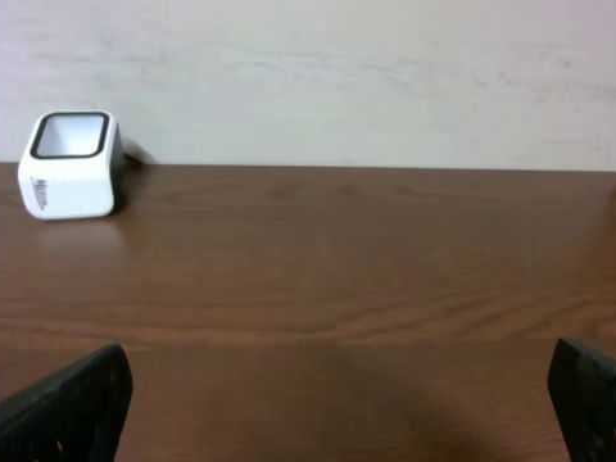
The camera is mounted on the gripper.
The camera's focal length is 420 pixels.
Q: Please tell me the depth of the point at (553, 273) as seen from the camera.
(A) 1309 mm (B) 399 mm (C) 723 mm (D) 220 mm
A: (B) 399 mm
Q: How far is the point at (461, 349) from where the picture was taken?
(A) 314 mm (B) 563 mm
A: (A) 314 mm
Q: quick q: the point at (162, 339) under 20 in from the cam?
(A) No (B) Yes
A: (B) Yes
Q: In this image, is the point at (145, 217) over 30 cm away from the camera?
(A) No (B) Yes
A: (B) Yes
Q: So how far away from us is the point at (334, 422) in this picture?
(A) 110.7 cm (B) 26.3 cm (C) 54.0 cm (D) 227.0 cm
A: (B) 26.3 cm
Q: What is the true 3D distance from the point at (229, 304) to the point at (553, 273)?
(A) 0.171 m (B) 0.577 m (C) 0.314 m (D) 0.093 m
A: (C) 0.314 m
